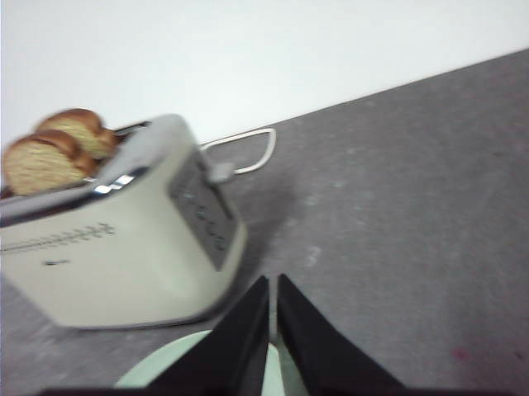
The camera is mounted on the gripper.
<question>To push the toaster seen at x=136, y=245 aside, should the gripper travel along the right or left part of the frame?</question>
<answer>left</answer>
<question>If the slice seen at x=46, y=160 and the toaster seen at x=136, y=245 swapped places, would the slice seen at x=46, y=160 end up farther right in the picture?</question>
<answer>yes</answer>
<question>Once the photo is flipped top to bottom, which side of the frame holds the pale mint-green plate seen at x=162, y=358, left or right?</question>
<answer>left</answer>
